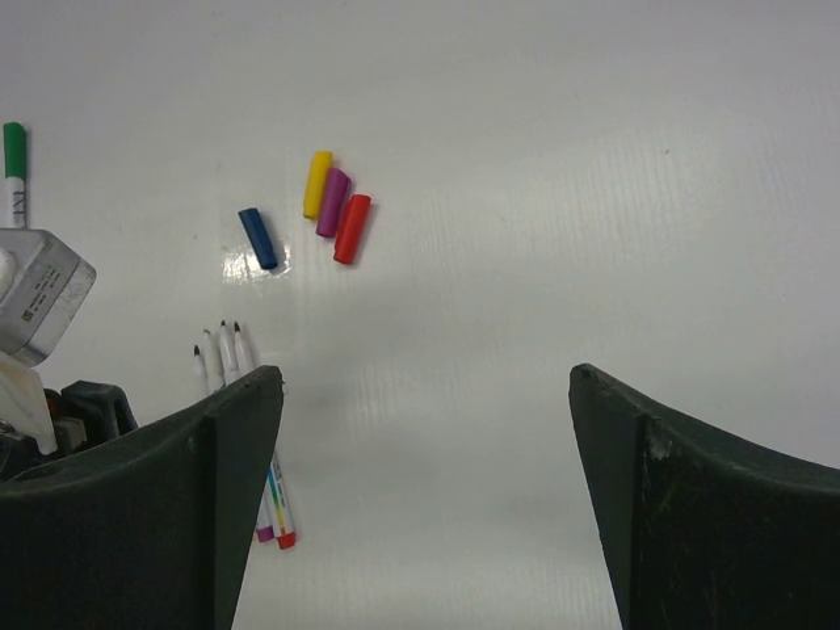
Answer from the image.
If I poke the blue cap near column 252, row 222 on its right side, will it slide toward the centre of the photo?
No.
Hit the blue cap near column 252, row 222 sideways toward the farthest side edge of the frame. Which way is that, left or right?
Right.
